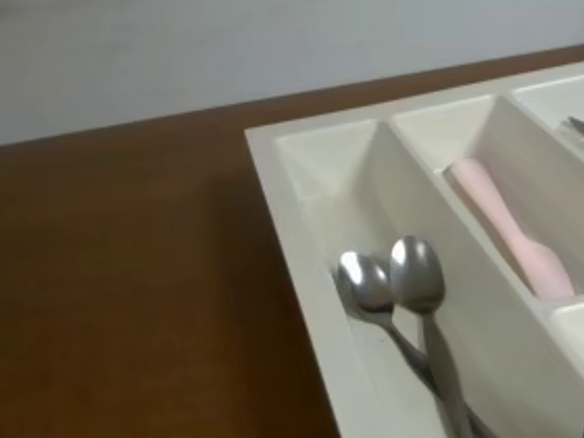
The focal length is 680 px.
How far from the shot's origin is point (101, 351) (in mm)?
365

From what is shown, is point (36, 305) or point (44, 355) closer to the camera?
point (44, 355)

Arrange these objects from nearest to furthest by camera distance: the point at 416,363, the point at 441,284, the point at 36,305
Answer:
the point at 416,363 < the point at 441,284 < the point at 36,305

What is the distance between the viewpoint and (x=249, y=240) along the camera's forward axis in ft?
1.426

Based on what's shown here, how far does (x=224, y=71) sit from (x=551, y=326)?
0.409 metres

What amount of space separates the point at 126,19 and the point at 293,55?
0.150 m

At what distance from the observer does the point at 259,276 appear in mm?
402

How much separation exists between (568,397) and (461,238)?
10.1 cm

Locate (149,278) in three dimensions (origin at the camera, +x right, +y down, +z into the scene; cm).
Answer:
(-8.8, 3.6, 41.4)

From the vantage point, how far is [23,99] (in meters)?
0.589

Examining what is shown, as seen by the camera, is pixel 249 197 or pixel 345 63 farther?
pixel 345 63

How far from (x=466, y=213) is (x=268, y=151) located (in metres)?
0.138

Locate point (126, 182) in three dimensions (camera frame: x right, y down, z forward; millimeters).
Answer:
(-129, -29, 521)

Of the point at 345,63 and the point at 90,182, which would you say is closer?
the point at 90,182

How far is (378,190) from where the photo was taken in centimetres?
44.2

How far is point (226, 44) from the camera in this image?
592mm

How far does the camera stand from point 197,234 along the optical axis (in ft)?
1.467

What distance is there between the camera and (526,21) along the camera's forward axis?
2.042 feet

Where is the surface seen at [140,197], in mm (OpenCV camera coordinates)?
(-112, -17, 499)

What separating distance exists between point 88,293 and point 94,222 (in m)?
0.081

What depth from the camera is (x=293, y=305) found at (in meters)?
0.377

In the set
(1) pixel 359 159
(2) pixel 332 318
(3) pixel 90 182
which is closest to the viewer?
(2) pixel 332 318

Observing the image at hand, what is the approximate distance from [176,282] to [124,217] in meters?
0.094
